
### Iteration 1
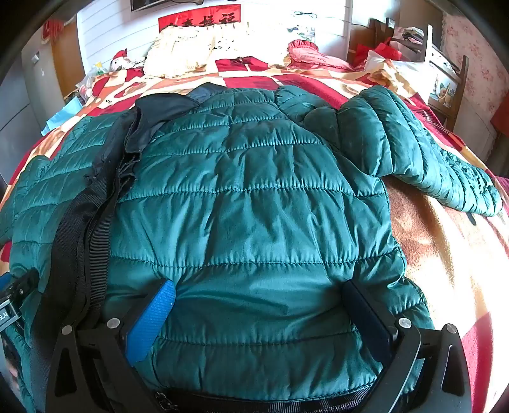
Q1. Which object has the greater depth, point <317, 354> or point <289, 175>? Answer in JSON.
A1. {"result": "point <289, 175>"}

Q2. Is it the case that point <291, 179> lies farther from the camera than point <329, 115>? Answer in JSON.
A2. {"result": false}

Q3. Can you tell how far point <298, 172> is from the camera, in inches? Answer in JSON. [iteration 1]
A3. {"result_in": 5.3}


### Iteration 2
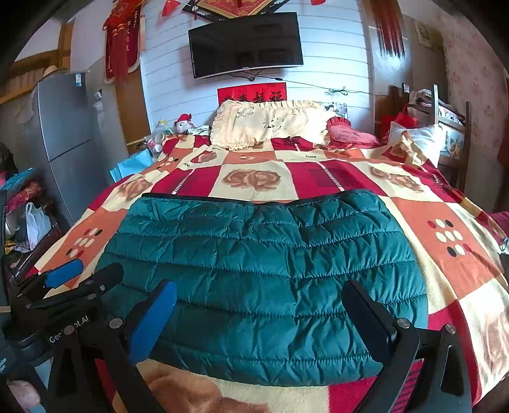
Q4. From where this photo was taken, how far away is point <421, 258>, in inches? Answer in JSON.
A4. {"result_in": 10.4}

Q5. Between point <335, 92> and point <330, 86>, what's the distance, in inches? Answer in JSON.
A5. {"result_in": 2.0}

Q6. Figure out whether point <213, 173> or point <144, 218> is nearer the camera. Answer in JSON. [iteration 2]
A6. {"result": "point <144, 218>"}

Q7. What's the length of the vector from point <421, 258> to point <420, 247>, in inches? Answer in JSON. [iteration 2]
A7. {"result_in": 1.6}

